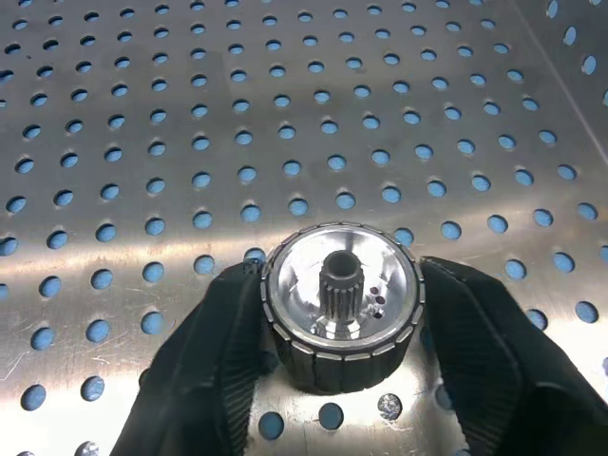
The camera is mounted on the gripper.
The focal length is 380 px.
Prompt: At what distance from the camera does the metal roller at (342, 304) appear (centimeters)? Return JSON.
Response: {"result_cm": 8.4}

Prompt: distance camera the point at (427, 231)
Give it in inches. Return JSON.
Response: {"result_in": 4.7}

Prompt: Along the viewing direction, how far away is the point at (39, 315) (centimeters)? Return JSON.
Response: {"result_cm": 10.8}

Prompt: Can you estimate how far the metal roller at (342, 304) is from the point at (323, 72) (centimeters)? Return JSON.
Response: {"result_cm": 10.5}

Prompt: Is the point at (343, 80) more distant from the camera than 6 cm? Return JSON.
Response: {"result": true}

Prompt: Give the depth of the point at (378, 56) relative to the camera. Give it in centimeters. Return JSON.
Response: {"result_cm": 15.6}

